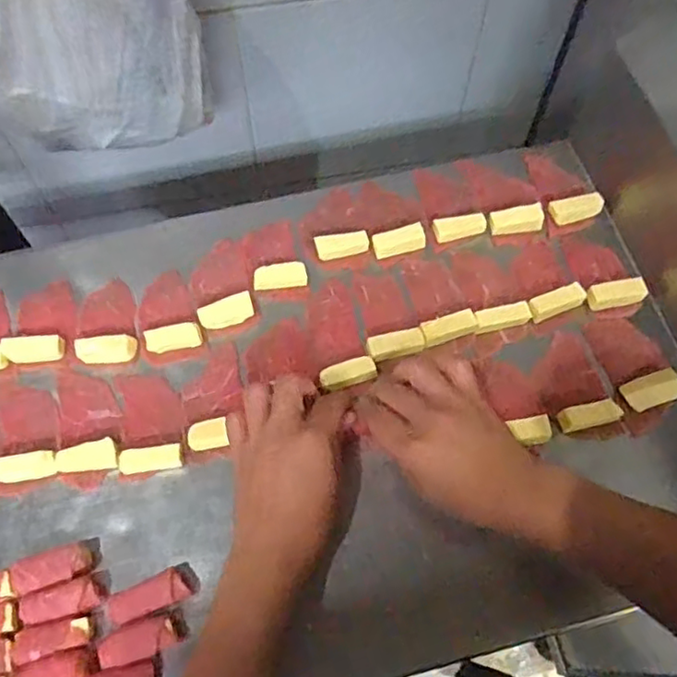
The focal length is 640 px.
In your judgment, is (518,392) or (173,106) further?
(173,106)

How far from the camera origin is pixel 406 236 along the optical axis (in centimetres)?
59.4

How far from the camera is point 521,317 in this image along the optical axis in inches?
22.29

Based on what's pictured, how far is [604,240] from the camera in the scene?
0.608 meters

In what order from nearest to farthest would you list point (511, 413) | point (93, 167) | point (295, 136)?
1. point (511, 413)
2. point (93, 167)
3. point (295, 136)

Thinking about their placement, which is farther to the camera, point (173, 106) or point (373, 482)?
point (173, 106)

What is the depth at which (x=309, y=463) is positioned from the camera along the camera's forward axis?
0.440m

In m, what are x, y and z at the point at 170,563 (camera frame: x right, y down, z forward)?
(-0.128, 0.171, 0.484)

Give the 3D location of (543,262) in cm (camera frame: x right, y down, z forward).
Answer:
(19.0, -7.0, 58.8)

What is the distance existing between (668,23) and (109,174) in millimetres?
643

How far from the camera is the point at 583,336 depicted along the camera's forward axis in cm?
56.0

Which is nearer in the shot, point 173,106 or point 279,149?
point 173,106

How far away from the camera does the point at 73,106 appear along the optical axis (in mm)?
599

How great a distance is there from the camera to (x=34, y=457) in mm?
505

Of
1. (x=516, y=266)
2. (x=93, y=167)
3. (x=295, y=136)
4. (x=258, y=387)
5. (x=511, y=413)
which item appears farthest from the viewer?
(x=295, y=136)

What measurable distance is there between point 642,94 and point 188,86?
0.413 meters

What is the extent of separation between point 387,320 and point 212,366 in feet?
0.520

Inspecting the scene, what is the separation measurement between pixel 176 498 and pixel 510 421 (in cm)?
27.8

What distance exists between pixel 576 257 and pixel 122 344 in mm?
419

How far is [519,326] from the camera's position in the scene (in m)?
0.565

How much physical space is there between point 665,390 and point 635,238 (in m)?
0.151

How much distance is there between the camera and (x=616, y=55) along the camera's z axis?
1.845 ft

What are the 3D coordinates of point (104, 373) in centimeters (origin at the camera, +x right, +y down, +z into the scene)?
(-19.9, 2.9, 54.1)
